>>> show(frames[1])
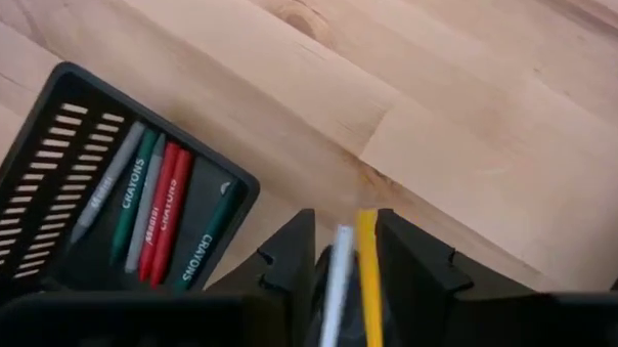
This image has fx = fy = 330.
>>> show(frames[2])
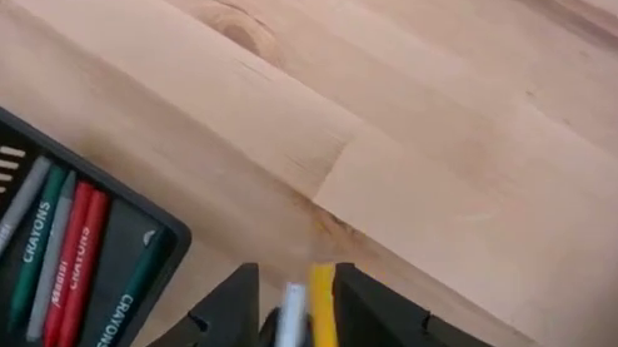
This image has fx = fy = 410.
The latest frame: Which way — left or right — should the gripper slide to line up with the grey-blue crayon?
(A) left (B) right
A
